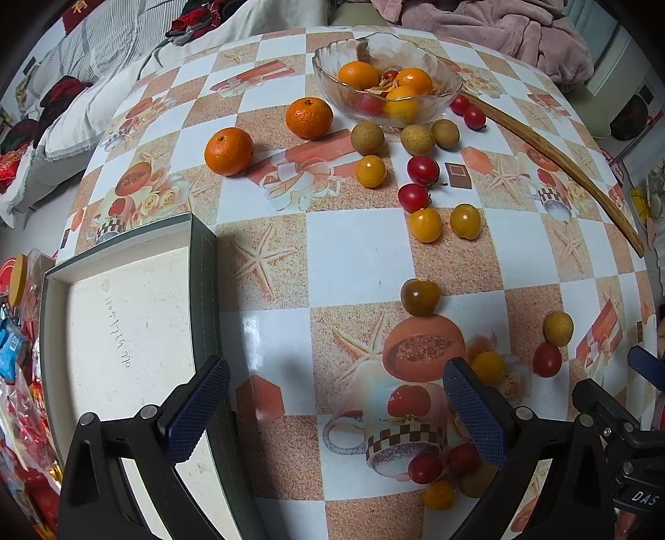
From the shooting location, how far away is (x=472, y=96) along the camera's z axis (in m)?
0.194

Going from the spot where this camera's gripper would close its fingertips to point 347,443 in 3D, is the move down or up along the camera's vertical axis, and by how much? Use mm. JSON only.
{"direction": "down", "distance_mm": 59}

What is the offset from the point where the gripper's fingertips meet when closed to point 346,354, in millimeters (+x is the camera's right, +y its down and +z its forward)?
(7, 6, 13)

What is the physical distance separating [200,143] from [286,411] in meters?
0.236

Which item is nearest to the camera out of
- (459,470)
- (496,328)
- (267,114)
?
(459,470)

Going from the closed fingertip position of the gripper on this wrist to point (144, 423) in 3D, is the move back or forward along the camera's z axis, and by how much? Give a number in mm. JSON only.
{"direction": "back", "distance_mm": 76}

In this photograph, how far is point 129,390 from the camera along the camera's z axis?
0.132m

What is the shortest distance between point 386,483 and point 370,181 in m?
0.198

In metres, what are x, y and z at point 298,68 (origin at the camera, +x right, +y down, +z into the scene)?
(-0.043, -0.248, 0.217)

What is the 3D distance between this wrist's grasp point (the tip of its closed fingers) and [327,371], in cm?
2.0

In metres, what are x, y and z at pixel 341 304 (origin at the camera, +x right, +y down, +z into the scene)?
(0.004, 0.012, 0.151)

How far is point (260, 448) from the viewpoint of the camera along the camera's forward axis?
13.0cm

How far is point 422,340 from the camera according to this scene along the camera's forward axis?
14.4 cm

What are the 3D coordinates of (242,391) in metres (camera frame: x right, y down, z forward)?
(-0.057, 0.066, 0.139)

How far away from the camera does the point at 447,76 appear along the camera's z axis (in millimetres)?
159

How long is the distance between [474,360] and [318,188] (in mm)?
153

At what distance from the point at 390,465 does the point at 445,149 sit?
0.781 feet

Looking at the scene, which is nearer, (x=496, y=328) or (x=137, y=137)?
(x=496, y=328)

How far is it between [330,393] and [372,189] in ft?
0.448

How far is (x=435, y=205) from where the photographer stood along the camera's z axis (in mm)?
167

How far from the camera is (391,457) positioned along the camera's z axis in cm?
12.7

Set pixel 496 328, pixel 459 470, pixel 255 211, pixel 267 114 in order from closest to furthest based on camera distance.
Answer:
pixel 459 470 < pixel 496 328 < pixel 255 211 < pixel 267 114

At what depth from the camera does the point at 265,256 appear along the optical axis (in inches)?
6.30

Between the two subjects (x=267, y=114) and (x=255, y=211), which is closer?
(x=255, y=211)

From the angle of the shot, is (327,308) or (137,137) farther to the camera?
(137,137)

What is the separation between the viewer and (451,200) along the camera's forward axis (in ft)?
0.552

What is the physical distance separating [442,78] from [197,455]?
36.2 cm
